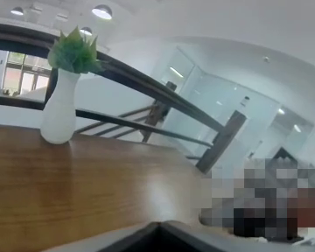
Operator: What's the z-distance of the green plant at (72, 53) from the camera?
Robot: 0.27 meters.
Operator: What distance separates the point at (159, 162) from the camera?
Robot: 0.55 meters.
Operator: How far is the point at (196, 100) from me, looking through this camera?
Robot: 4.33 meters.
Operator: How much more distant than the point at (245, 119) is the point at (202, 86)?
Robot: 2.74 meters.
